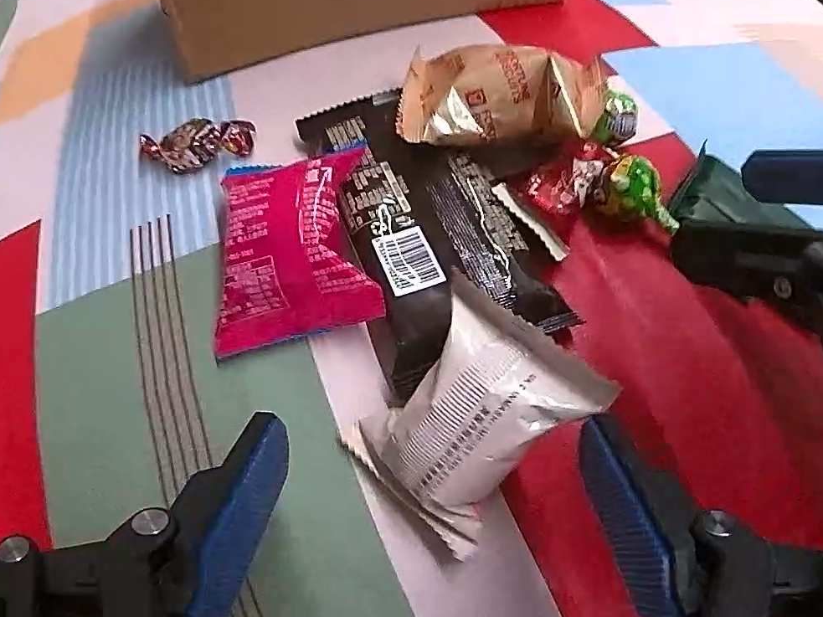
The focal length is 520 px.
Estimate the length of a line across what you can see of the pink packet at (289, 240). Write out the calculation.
True size: about 5.7 cm
Edge pixels: (280, 166), (301, 338)
Size in pixels = sqrt((301 - 280)^2 + (338 - 166)^2) = 173 px
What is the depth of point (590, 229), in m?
0.189
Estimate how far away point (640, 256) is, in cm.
18.5
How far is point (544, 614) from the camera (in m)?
0.122
